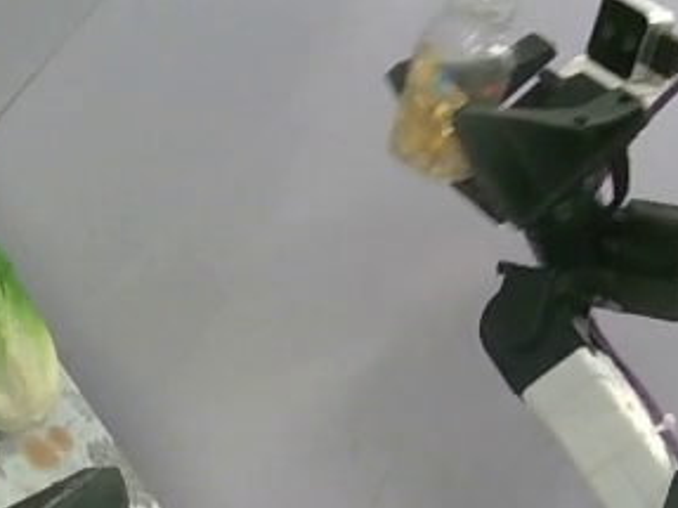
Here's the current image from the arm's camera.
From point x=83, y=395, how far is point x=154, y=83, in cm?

~33.8 centimetres

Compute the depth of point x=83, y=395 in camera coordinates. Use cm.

~100.5 centimetres

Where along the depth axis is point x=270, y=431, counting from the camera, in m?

~0.930 metres

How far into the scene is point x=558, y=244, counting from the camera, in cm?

~57.8 centimetres

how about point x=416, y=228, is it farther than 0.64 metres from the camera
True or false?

True

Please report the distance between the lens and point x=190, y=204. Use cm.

~98.8 centimetres

